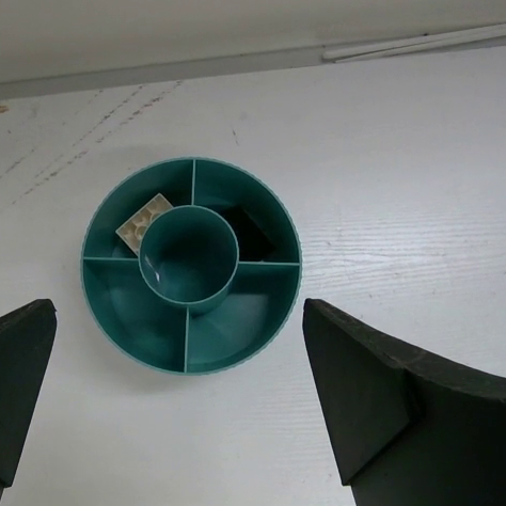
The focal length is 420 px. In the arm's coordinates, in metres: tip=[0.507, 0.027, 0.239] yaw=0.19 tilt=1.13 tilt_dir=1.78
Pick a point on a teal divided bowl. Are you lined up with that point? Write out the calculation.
Teal divided bowl: at (192, 306)
Where the gripper would land if it went straight down: (195, 338)
Gap right in the image ≈ 0.001 m
Gap up in the image ≈ 0.015 m
Image right, in the arm's axes = (cos(yaw), sin(yaw)) = (cos(0.19), sin(0.19)) = (0.982, 0.189)
Image up, in the arm's axes = (-sin(yaw), cos(yaw)) = (-0.189, 0.982)
Move = gap right × image right + gap up × image up = 0.001 × (0.982, 0.189) + 0.015 × (-0.189, 0.982) = (-0.002, 0.015) m
New position = tip + move = (0.507, 0.027) + (-0.002, 0.015) = (0.505, 0.042) m
Length of the move = √((-0.002)² + 0.015²) = 0.015 m
Lined up (within 0.02 m)? 0.015 < 0.02, so yes
